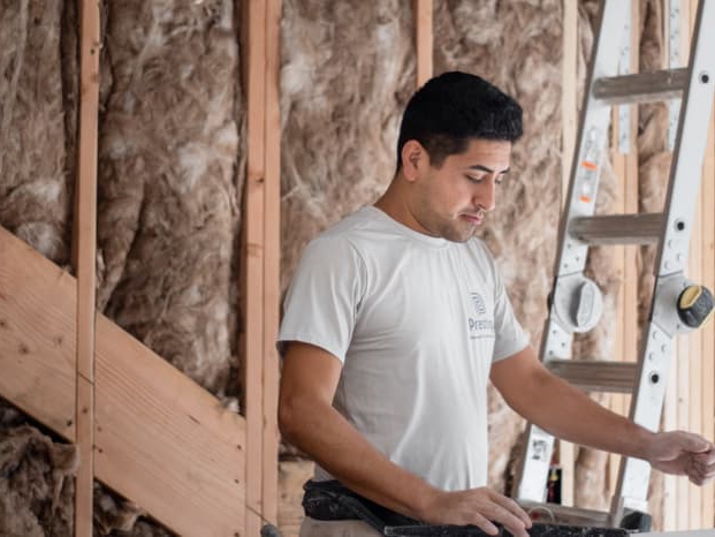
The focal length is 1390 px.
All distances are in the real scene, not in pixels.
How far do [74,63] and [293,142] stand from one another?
69 centimetres

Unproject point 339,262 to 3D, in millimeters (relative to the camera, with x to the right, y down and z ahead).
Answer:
(-33, -11, 2472)

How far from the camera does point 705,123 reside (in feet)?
10.4

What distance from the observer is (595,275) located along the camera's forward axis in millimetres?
4619

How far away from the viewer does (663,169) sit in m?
4.80

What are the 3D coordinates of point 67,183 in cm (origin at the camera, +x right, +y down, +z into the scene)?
(-77, -23, 373)

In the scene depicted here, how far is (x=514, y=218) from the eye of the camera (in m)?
4.46

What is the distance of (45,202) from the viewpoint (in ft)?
12.1

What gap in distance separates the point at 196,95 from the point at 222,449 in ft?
3.26

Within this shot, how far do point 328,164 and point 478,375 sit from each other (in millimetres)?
1615

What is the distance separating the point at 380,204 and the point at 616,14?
1141mm

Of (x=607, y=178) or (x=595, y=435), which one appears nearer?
(x=595, y=435)

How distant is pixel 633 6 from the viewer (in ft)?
15.7

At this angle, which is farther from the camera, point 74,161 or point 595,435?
point 74,161

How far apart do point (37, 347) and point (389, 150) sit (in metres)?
1.25

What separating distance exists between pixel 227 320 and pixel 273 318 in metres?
0.13

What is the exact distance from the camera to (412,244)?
8.43 feet

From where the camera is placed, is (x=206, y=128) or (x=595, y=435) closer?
(x=595, y=435)

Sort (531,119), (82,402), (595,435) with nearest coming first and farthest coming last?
(595,435) < (82,402) < (531,119)

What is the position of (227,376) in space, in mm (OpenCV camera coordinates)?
(-368, 305, 3942)

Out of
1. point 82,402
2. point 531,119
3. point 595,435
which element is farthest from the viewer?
point 531,119

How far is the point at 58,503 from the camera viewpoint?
3633 mm

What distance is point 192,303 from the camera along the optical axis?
3874mm
